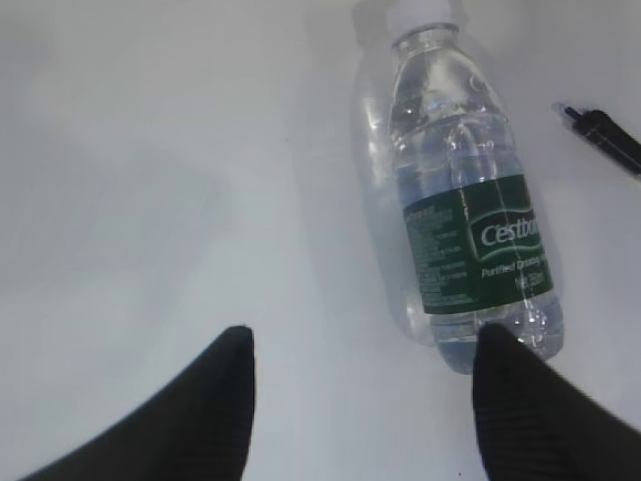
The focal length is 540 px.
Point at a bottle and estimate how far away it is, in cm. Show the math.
Position in the image: (482, 271)
Endpoints: (400, 198), (521, 164)
Apparent size = √((521 - 400)² + (198 - 164)²) = 126 px
True size ≈ 5.6 cm
Distance from the camera = focal length · true size / apparent size = 540 · 5.6 / 126 = 24.0 cm
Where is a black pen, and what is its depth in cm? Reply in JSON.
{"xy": [592, 125], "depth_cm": 28.9}
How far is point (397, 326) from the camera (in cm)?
28.9
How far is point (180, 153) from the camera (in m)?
0.290
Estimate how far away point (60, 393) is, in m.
0.282
